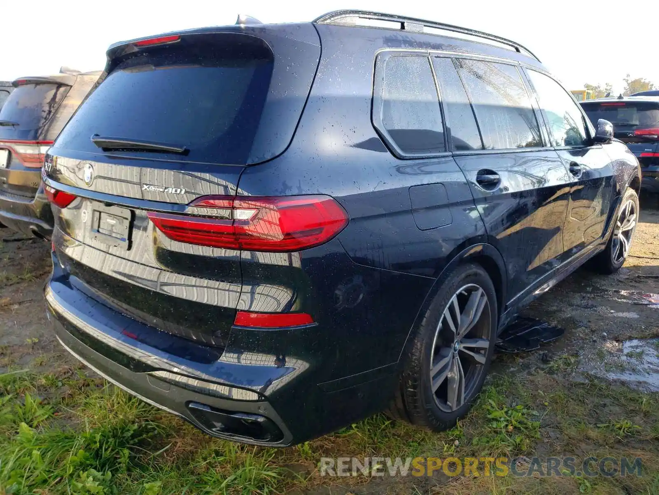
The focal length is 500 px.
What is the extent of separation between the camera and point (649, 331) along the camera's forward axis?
3494 millimetres

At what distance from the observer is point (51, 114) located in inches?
171

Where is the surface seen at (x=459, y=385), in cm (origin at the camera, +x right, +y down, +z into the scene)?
(63, 67, 241)

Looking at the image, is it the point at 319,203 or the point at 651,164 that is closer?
the point at 319,203

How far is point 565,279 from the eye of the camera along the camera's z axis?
4.66 meters

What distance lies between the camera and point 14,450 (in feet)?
6.97

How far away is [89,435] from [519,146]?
8.77ft

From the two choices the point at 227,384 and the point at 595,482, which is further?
the point at 595,482

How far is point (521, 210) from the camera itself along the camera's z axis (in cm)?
267

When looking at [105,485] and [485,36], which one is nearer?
[105,485]

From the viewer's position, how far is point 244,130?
65.7 inches

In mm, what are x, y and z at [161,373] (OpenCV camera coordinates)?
(-586, 438, 1745)

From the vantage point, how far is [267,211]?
1.56 m

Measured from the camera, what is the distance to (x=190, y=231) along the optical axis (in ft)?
5.40

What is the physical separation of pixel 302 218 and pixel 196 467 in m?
1.24

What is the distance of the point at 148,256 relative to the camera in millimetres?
1815

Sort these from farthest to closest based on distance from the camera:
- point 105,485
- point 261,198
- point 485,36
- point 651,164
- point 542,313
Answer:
point 651,164
point 542,313
point 485,36
point 105,485
point 261,198

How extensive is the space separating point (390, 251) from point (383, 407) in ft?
2.21

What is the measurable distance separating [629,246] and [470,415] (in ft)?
11.8

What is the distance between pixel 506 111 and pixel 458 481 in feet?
6.49

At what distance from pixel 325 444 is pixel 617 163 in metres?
3.45

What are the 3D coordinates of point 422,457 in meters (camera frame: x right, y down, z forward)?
(0.41, 0.93, 2.23)

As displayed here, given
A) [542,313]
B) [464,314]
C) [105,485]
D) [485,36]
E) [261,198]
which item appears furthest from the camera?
[542,313]
